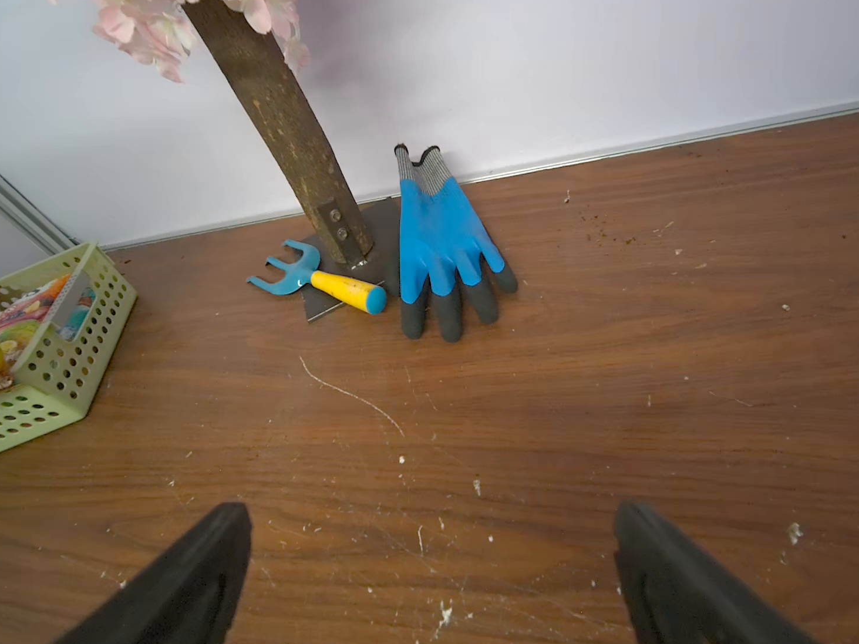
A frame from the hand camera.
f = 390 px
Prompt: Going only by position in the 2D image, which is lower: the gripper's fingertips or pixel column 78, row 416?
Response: The gripper's fingertips

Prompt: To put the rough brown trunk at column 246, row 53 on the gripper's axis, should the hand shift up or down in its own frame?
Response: Up

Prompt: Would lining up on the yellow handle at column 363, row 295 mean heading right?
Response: No

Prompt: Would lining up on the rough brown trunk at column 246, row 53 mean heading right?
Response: No

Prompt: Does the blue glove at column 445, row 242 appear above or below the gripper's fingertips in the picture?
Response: Above

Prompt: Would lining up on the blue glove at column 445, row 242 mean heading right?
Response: Yes

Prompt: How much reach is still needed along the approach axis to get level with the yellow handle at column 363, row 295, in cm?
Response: 27.5 centimeters

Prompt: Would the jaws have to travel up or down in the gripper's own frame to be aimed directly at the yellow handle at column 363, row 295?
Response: Down

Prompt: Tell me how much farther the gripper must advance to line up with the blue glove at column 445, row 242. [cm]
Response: 32.0 centimeters

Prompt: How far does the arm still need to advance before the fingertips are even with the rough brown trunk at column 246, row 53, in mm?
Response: 288 millimeters

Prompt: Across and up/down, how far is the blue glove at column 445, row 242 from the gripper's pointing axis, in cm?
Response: Right 2.9 centimeters; down 4.0 centimeters

